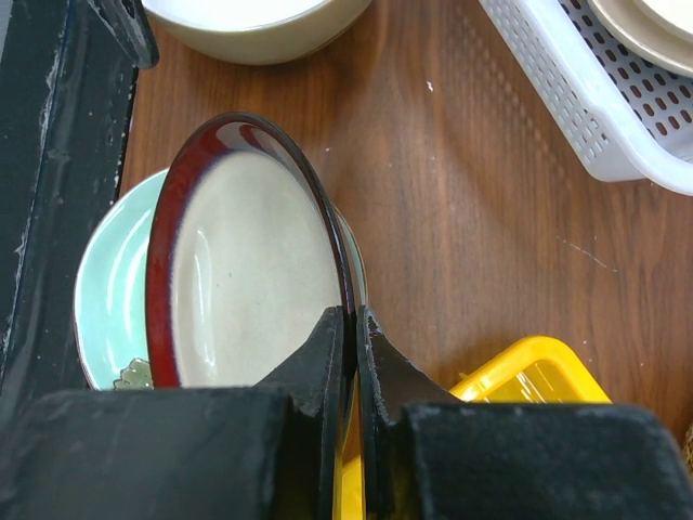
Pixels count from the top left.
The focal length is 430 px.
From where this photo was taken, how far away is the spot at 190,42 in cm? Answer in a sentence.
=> The scene depth at the spot at 190,42 is 25.5 centimetres.
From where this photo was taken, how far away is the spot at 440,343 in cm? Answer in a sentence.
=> The scene depth at the spot at 440,343 is 28.2 centimetres.
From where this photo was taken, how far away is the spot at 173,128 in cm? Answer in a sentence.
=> The scene depth at the spot at 173,128 is 31.9 centimetres.
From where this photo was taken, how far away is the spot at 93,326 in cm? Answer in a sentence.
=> The scene depth at the spot at 93,326 is 27.8 centimetres.
